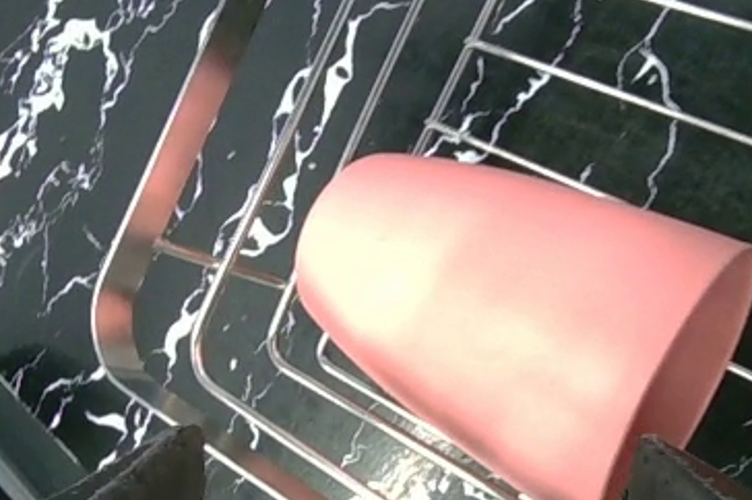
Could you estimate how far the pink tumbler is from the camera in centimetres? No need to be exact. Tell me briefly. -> The camera is separated from the pink tumbler by 17 cm.
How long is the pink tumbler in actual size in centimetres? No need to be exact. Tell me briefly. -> The longest measurement of the pink tumbler is around 12 cm.
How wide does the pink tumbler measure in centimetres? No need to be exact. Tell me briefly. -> The width of the pink tumbler is 7 cm.
